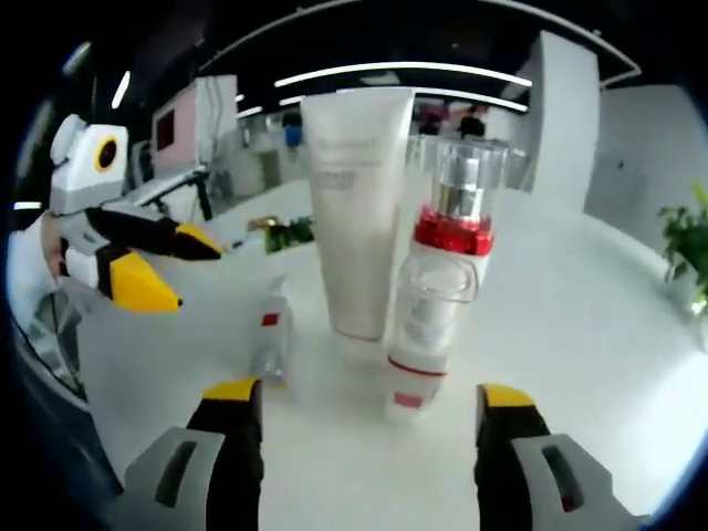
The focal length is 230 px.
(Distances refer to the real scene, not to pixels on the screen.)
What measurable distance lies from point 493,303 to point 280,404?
23.7cm

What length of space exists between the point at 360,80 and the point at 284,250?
4485 mm

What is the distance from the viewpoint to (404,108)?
3.32 inches

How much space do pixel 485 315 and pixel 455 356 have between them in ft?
0.22

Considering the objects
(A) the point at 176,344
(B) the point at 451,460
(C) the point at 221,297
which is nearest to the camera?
(B) the point at 451,460

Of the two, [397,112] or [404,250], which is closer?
[397,112]

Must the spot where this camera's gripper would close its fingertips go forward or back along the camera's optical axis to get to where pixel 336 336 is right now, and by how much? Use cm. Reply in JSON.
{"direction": "forward", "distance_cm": 5.2}

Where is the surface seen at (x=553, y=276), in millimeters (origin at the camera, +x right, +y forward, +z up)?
(290, 286, 1)

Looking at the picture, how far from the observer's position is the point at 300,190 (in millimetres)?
618

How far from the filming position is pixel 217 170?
9.395 ft

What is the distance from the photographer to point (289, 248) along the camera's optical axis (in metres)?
0.34

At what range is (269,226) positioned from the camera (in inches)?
16.22

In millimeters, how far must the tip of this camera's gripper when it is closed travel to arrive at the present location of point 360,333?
42

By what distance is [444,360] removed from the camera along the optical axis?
8.6 cm

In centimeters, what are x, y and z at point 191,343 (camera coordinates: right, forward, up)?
(-18.4, 18.6, -6.9)

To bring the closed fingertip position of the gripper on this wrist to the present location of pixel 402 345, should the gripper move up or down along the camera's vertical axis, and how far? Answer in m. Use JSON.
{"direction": "up", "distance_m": 0.027}

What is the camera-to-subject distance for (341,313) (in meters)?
0.16

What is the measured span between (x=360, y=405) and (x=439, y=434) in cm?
6.2

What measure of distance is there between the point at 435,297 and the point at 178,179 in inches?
24.44

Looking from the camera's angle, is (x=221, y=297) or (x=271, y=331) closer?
(x=271, y=331)

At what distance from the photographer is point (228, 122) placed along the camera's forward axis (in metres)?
2.64

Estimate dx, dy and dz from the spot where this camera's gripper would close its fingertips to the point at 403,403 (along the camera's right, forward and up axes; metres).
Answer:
(0.007, -0.018, -0.011)

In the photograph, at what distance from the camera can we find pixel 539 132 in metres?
1.64

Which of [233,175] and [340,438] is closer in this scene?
[340,438]

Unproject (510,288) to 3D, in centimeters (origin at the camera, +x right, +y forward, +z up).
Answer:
(18.2, 26.3, -1.5)

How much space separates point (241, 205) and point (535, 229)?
0.74 metres

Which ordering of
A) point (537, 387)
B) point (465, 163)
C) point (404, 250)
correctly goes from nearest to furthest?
point (465, 163) → point (537, 387) → point (404, 250)
